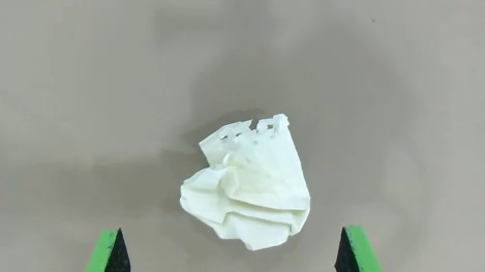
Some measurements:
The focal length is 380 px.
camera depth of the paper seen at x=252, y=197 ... 17.4 centimetres
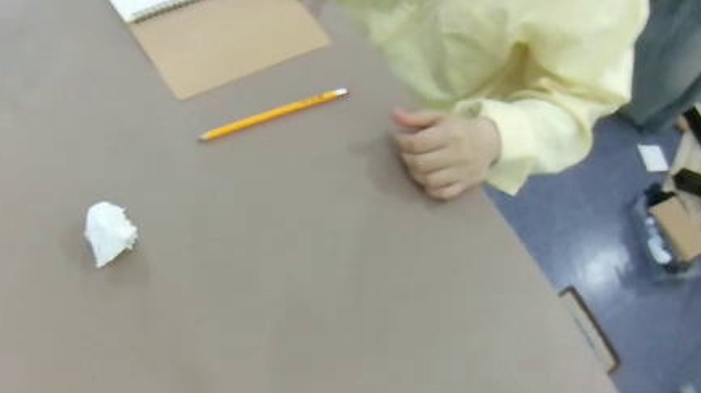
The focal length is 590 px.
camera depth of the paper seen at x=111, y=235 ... 49.9 centimetres
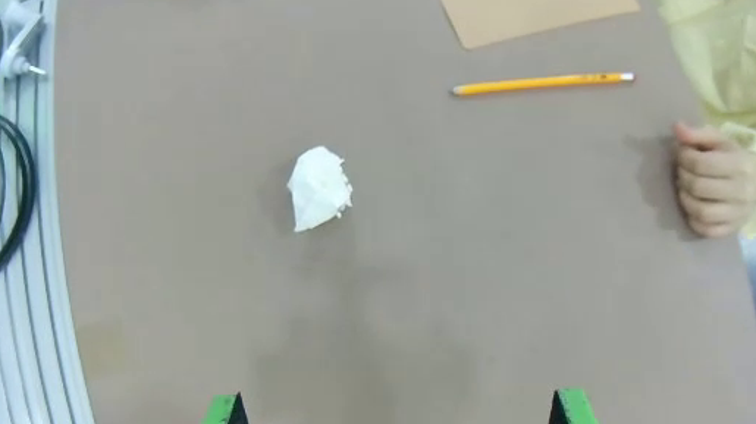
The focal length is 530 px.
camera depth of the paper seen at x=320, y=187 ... 37.0 centimetres
